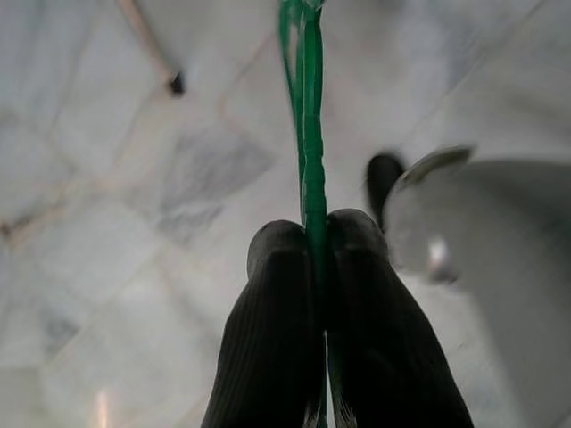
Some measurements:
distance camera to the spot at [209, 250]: 68 centimeters.
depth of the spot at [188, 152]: 65 centimeters.
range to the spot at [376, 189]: 60 centimeters.
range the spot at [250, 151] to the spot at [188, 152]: 12 centimeters.
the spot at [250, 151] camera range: 63 centimeters.
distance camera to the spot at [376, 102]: 58 centimeters.
